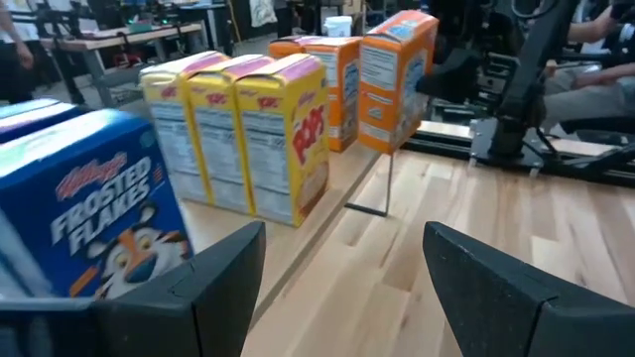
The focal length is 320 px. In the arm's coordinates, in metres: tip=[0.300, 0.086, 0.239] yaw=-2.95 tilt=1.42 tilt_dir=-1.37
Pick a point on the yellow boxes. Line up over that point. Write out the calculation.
Yellow boxes: at (264, 134)
Spot straight below the gripper: below the picture
Gap right in the picture ≈ -0.052 m
Gap up in the picture ≈ 0.135 m
Picture right, in the arm's axes = (cos(yaw), sin(yaw)) = (cos(-2.95), sin(-2.95)) = (-0.982, -0.190)
Picture up, in the arm's axes = (-sin(yaw), cos(yaw)) = (0.190, -0.982)
Move = gap right × picture right + gap up × picture up = -0.052 × (-0.982, -0.190) + 0.135 × (0.190, -0.982) = (0.077, -0.123) m
Target = tip + move = (0.300, 0.086) + (0.077, -0.123) = (0.377, -0.037) m
Distance to move = √(0.077² + (-0.123)²) = 0.145 m
Lined up before the move (within 0.02 m)? 0.145 ≥ 0.02, so no
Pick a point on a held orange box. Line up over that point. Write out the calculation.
Held orange box: at (398, 80)
Spot straight below the gripper: below the picture
Gap right in the picture ≈ 0.059 m
Gap up in the picture ≈ 0.204 m
Picture right, in the arm's axes = (cos(yaw), sin(yaw)) = (cos(-2.95), sin(-2.95)) = (-0.982, -0.190)
Picture up, in the arm's axes = (-sin(yaw), cos(yaw)) = (0.190, -0.982)
Move = gap right × picture right + gap up × picture up = 0.059 × (-0.982, -0.190) + 0.204 × (0.190, -0.982) = (-0.019, -0.212) m
Target = tip + move = (0.300, 0.086) + (-0.019, -0.212) = (0.281, -0.126) m
Distance to move = √((-0.019)² + (-0.212)²) = 0.213 m
Lined up before the move (within 0.02 m)? 0.213 ≥ 0.02, so no
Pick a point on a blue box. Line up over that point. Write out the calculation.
Blue box: at (99, 214)
Spot straight below the gripper: below the picture
Gap right in the picture ≈ -0.114 m
Gap up in the picture ≈ 0.035 m
Picture right, in the arm's axes = (cos(yaw), sin(yaw)) = (cos(-2.95), sin(-2.95)) = (-0.982, -0.190)
Picture up, in the arm's axes = (-sin(yaw), cos(yaw)) = (0.190, -0.982)
Move = gap right × picture right + gap up × picture up = -0.114 × (-0.982, -0.190) + 0.035 × (0.190, -0.982) = (0.119, -0.013) m
Target = tip + move = (0.300, 0.086) + (0.119, -0.013) = (0.419, 0.073) m
Distance to move = √(0.119² + (-0.013)²) = 0.120 m
Lined up before the move (within 0.02 m)? 0.120 ≥ 0.02, so no
